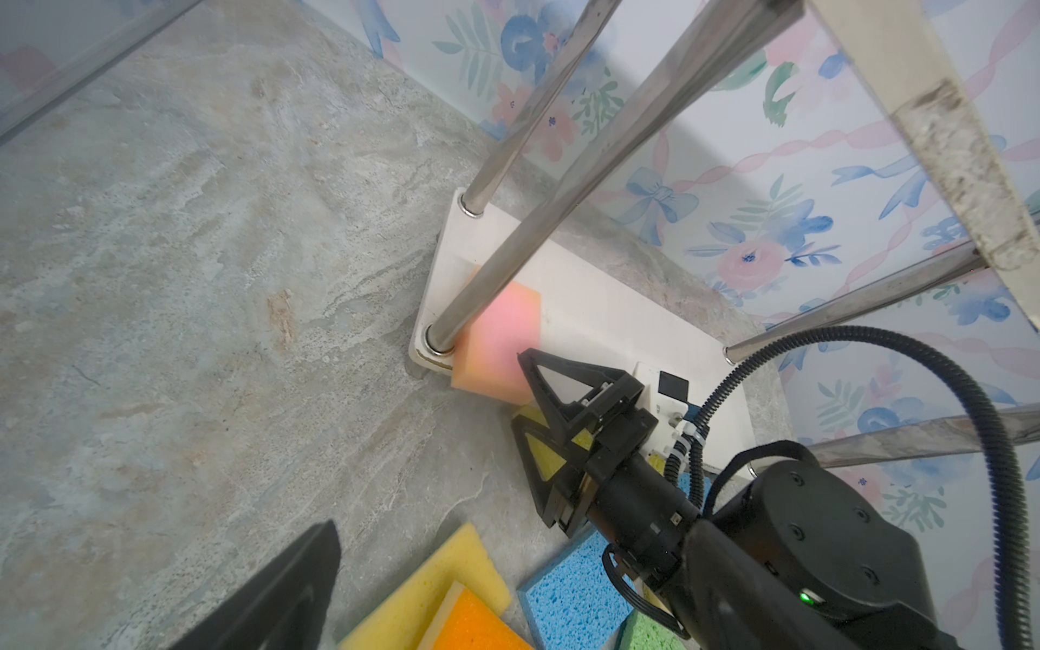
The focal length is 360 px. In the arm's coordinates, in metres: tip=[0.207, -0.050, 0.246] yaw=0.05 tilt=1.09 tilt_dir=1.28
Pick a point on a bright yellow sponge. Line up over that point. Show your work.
Bright yellow sponge: pixel (395, 626)
Spot straight below the gripper: (343, 548)
Gap right in the picture ≈ 0.040 m
Gap up in the picture ≈ -0.045 m
Picture right, in the arm's axes = (cos(yaw), sin(yaw)) = (cos(0.05), sin(0.05)) = (0.999, 0.050)
Picture up, in the arm's axes = (-sin(yaw), cos(yaw)) = (-0.050, 0.999)
Move = gap right × picture right + gap up × picture up = 0.040 × (0.999, 0.050) + (-0.045) × (-0.050, 0.999) = (0.042, -0.043) m
Goal = tip + move = (0.207, -0.050) + (0.042, -0.043) = (0.249, -0.093) m
Length of the move = √(0.042² + (-0.043)²) = 0.060 m
Lined up to begin with (within 0.02 m)? 0.060 ≥ 0.02, so no
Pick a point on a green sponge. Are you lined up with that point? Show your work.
Green sponge: pixel (637, 628)
Spot straight below the gripper: (343, 548)
Gap right in the picture ≈ 0.278 m
Gap up in the picture ≈ -0.065 m
Picture right, in the arm's axes = (cos(yaw), sin(yaw)) = (cos(0.05), sin(0.05)) = (0.999, 0.050)
Picture up, in the arm's axes = (-sin(yaw), cos(yaw)) = (-0.050, 0.999)
Move = gap right × picture right + gap up × picture up = 0.278 × (0.999, 0.050) + (-0.065) × (-0.050, 0.999) = (0.281, -0.051) m
Goal = tip + move = (0.207, -0.050) + (0.281, -0.051) = (0.488, -0.101) m
Length of the move = √(0.281² + (-0.051)²) = 0.286 m
Lined up (within 0.02 m)? 0.286 ≥ 0.02, so no
